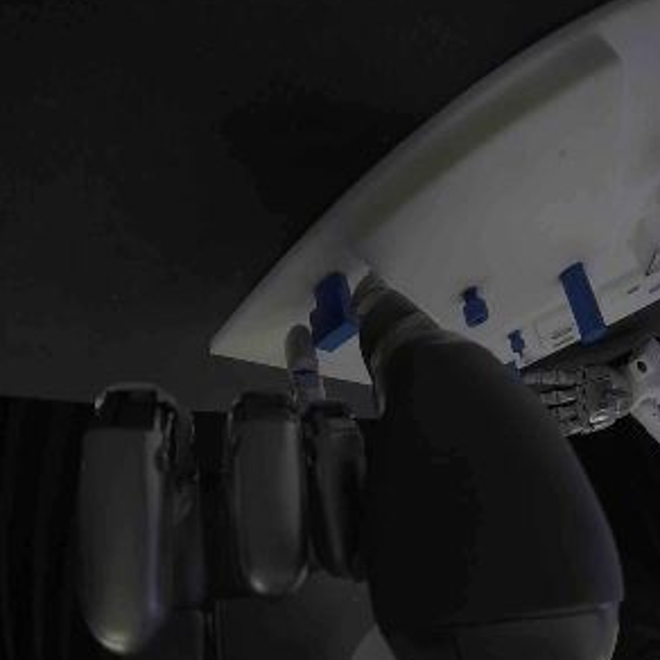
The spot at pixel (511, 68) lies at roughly 7.6 centimeters from the camera.
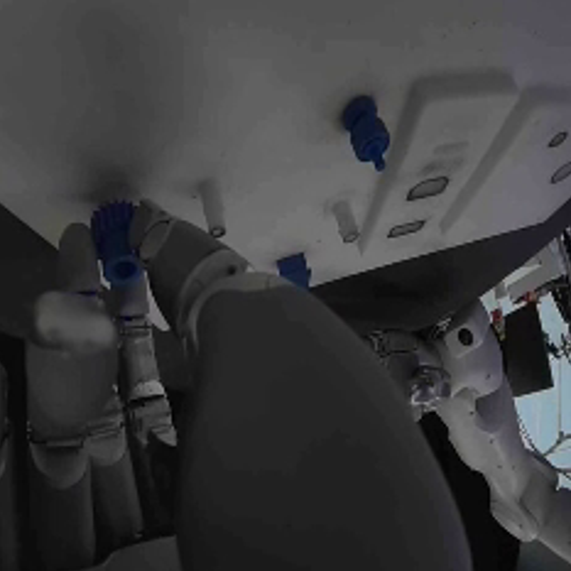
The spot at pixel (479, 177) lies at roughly 17.8 centimeters from the camera.
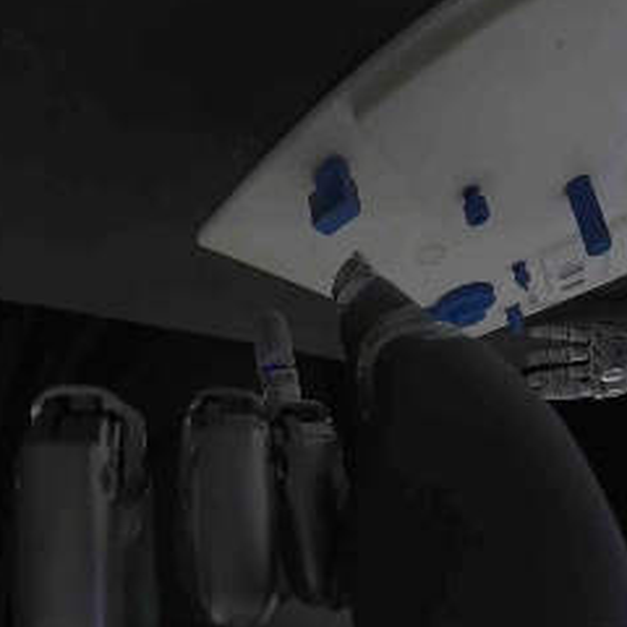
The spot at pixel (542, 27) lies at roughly 9.8 centimeters from the camera.
